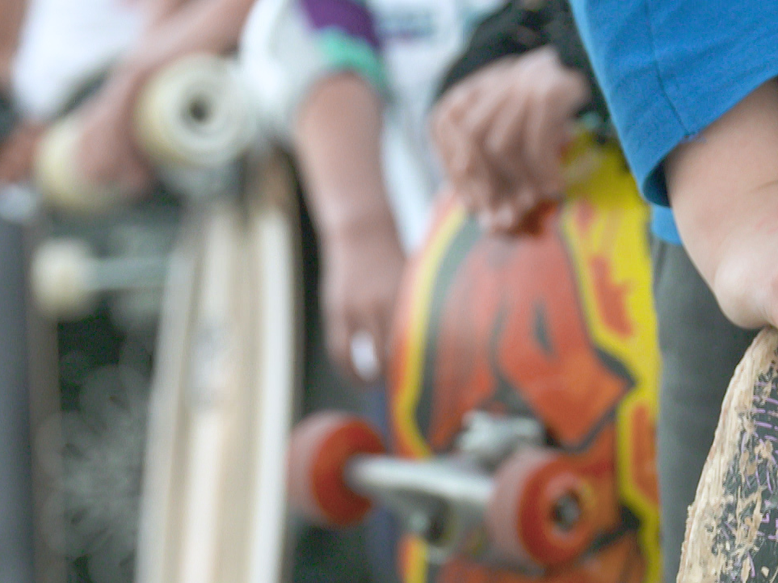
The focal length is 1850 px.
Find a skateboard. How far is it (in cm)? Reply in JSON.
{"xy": [103, 422], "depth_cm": 162.4}
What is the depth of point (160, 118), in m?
1.409
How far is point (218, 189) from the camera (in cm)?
147.1
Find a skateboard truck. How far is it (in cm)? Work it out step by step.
Pixel: (451, 489)
Opposite edges: (289, 461), (593, 514)
Size in pixels = √((593 - 289)² + (514 - 461)²) = 309 px
True size ≈ 18.9 cm
Depth = focal length × true size / size in pixels = 1850 × 18.9 / 309 = 113.2 cm
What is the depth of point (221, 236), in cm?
148.4
